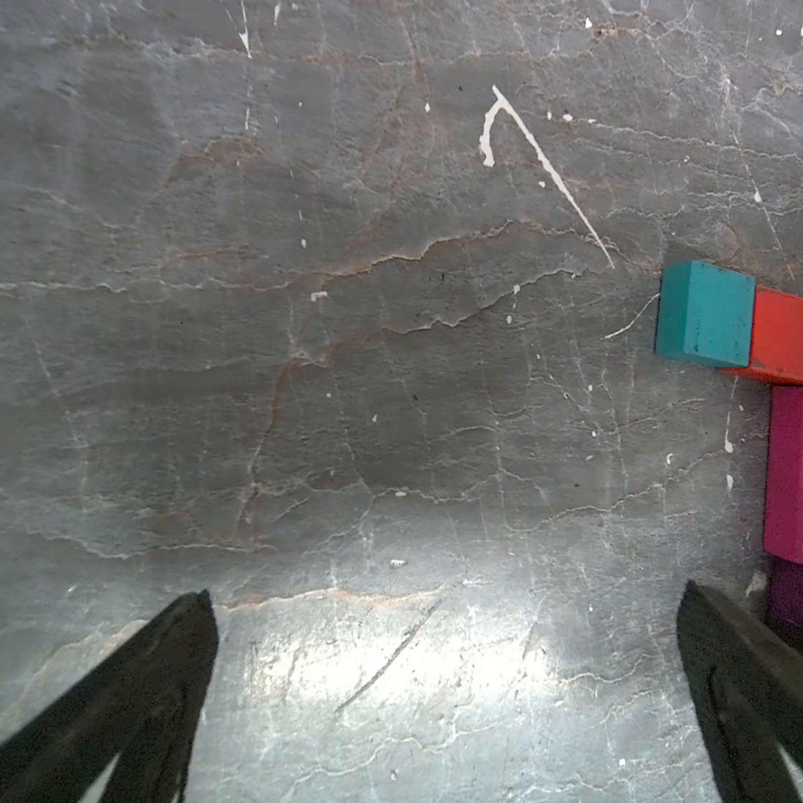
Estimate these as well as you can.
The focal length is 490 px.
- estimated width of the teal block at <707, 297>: 32 mm
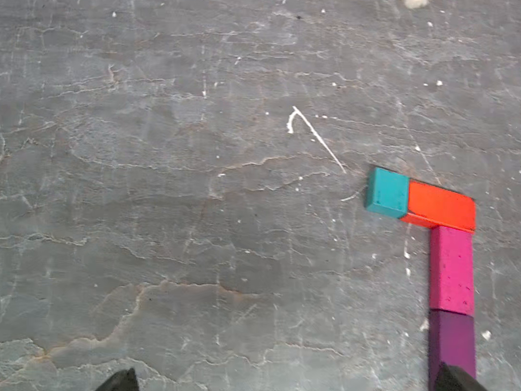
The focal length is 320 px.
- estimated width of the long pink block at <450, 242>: 33 mm
